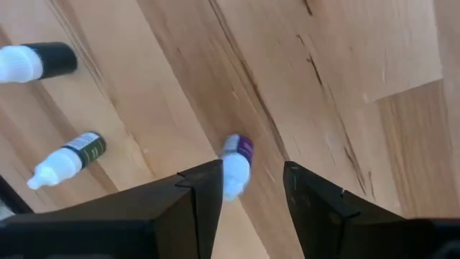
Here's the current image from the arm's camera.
In the wrist camera image, what side-to-side and up-down translation aligns the tool tip with the white cap at (21, 65)? Round it.
=> 12 centimetres to the left and 4 centimetres up
The small white-capped bottle at (70, 158) right of the gripper? Return a boolean.
=> false
How far must the end effector move forward until its tips are level with the small white-capped bottle at (70, 158)? Round it.
=> 3 centimetres
Tell me whether the jaws would still fall short of the white cap at (21, 65) once pushed 3.8 centimetres along their axis. Return a boolean.
=> false
